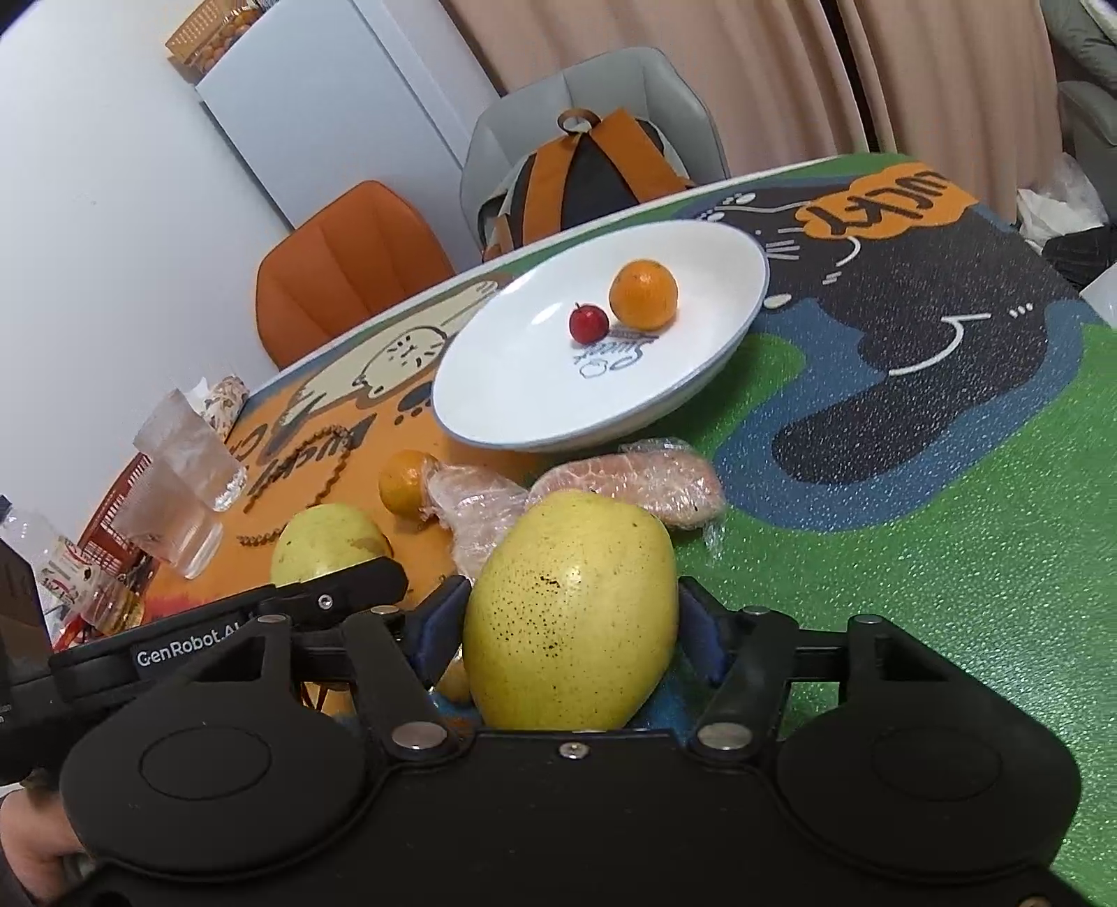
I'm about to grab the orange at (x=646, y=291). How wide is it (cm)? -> 4.0 cm
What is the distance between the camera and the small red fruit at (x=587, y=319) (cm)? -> 31.5 cm
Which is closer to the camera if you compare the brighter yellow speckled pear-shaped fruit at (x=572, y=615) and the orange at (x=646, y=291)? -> The brighter yellow speckled pear-shaped fruit
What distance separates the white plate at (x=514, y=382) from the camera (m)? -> 0.324 m
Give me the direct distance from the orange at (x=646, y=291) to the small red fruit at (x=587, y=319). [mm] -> 47 mm
